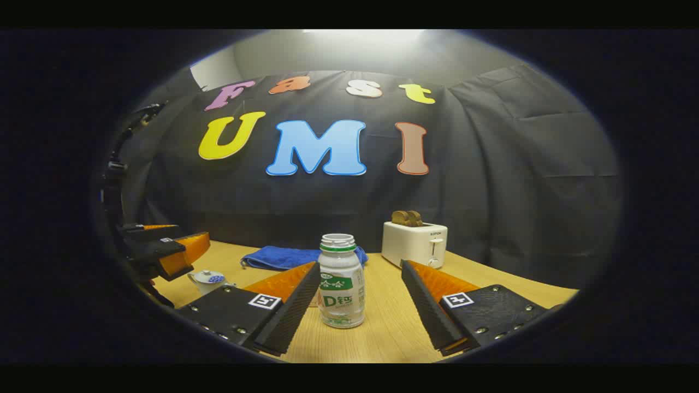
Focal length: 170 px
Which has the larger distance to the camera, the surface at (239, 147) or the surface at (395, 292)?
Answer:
the surface at (239, 147)
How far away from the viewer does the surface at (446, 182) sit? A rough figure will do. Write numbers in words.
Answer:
sixty-three centimetres
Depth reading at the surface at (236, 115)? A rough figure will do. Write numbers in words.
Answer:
forty-nine centimetres
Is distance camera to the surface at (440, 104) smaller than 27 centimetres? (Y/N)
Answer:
N
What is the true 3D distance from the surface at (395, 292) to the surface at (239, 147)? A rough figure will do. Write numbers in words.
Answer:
eighty-two centimetres
